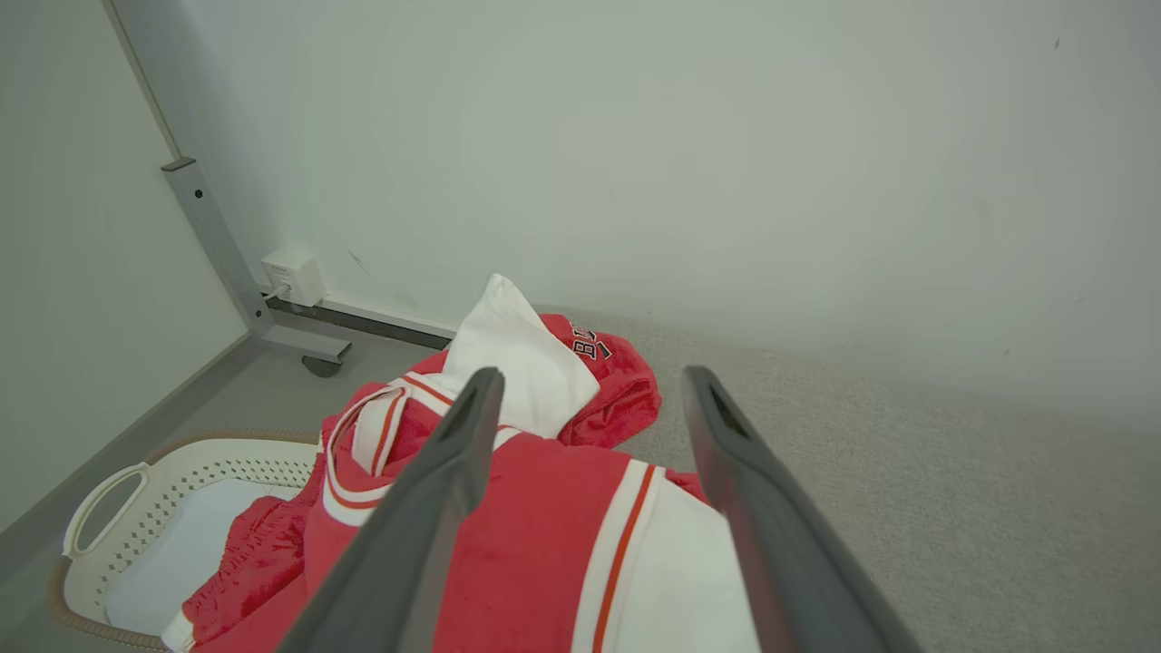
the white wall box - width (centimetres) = 9.8
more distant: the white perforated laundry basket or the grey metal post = grey metal post
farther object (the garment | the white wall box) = white wall box
